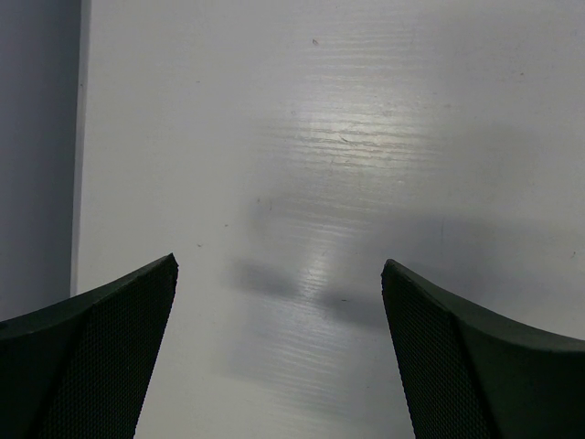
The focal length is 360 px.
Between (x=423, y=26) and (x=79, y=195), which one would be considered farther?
(x=79, y=195)

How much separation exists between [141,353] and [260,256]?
100mm

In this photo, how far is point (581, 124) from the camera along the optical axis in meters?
0.163

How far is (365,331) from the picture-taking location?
7.70 inches

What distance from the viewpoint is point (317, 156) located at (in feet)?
0.640

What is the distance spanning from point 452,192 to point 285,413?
15.7 centimetres

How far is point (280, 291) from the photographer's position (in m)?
0.206

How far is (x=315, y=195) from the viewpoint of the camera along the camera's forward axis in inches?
7.75

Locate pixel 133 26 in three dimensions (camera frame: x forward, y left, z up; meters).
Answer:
(0.218, 0.097, 0.120)

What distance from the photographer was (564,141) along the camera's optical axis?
0.542 ft

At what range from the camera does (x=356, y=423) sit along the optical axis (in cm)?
20.1

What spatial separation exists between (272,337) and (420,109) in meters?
0.148

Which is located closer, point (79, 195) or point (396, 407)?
point (396, 407)

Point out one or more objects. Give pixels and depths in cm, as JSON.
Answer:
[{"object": "desk", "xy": [321, 110], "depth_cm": 19.3}]

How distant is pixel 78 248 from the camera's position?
240 millimetres

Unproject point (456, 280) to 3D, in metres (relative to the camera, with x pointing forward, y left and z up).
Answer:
(0.182, -0.084, -0.030)

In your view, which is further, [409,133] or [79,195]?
[79,195]

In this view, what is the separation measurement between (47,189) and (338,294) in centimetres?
22.0
